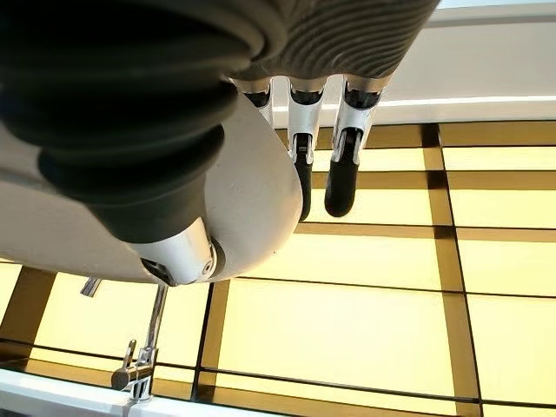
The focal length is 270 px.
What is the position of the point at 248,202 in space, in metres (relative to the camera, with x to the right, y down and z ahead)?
(-0.009, -0.010, 0.149)

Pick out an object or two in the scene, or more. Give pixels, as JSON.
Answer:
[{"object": "plate", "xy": [251, 192]}]

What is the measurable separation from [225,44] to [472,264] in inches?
43.40

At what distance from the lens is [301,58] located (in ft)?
0.390

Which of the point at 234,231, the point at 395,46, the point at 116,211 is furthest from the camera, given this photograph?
the point at 234,231

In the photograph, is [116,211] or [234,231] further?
[234,231]

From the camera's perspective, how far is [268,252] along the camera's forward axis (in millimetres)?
174

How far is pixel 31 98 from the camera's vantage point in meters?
0.065

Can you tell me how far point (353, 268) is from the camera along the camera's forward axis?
0.952 metres

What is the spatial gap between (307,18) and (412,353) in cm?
97.7

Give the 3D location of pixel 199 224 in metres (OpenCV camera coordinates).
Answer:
(-0.028, 0.001, 0.117)

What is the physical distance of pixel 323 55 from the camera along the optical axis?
0.117m

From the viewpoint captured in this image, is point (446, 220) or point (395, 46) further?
point (446, 220)

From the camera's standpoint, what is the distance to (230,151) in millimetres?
132

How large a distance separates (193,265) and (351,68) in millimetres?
116

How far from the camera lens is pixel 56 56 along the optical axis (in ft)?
0.199

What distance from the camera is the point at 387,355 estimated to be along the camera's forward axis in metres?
0.842

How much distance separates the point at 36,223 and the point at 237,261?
0.378 feet
